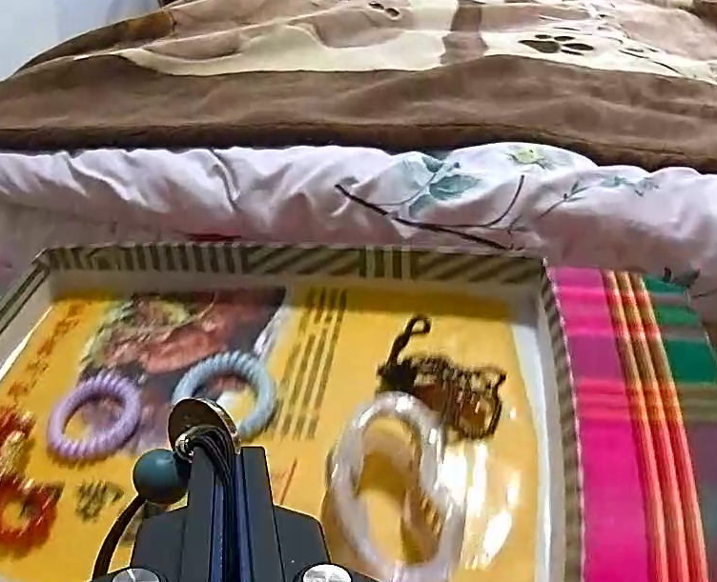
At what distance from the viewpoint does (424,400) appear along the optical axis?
27.7 centimetres

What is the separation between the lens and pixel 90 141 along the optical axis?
69.0 cm

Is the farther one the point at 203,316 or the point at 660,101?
the point at 660,101

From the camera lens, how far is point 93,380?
291 millimetres

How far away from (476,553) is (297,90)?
0.693 metres

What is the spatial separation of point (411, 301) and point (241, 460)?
0.779 ft

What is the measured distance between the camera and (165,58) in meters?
0.859

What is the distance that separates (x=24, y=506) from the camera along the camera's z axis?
231mm

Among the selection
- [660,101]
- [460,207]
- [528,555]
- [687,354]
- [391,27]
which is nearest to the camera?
[528,555]

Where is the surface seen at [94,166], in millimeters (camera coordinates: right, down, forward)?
(-316, -157, 655)

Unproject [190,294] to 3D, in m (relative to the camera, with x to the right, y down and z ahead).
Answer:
(-0.107, 0.002, 0.364)

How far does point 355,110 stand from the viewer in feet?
2.332

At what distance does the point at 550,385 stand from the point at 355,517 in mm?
128

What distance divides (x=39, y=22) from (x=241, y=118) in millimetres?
1494

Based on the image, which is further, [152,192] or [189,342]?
[152,192]

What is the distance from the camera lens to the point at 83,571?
0.211 meters

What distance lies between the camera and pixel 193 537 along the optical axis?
0.088 metres
